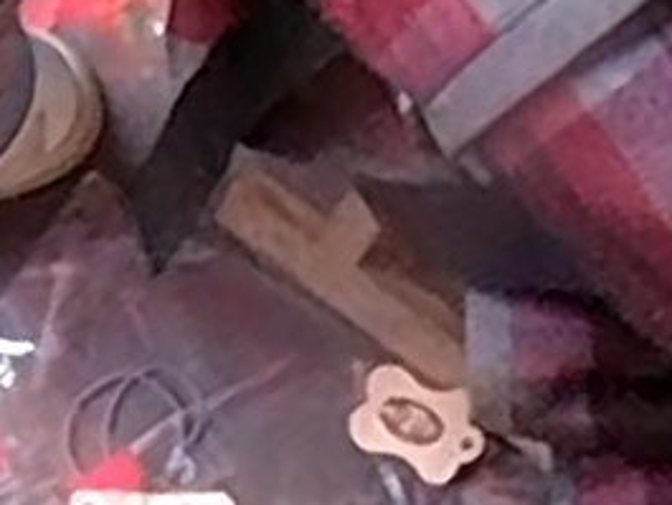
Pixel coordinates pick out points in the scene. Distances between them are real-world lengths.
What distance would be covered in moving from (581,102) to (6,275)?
22.10 inches

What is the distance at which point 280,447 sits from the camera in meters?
0.809

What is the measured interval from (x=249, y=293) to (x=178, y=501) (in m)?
0.110

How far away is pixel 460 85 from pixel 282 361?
1.745 ft

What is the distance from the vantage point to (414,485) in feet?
2.671

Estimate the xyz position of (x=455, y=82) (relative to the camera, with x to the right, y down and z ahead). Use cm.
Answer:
(2.0, -2.9, 29.6)

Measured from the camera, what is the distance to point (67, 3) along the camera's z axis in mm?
840

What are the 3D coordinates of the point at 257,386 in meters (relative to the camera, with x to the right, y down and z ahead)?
(-0.038, 0.064, 0.816)

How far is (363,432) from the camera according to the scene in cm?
80.7

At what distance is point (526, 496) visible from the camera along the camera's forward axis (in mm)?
819

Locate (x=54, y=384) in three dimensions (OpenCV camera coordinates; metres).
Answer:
(-0.132, 0.062, 0.790)

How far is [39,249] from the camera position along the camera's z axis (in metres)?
0.812

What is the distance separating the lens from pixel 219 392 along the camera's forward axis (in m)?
0.811

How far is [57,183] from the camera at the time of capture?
2.704ft

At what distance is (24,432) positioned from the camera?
0.776 metres
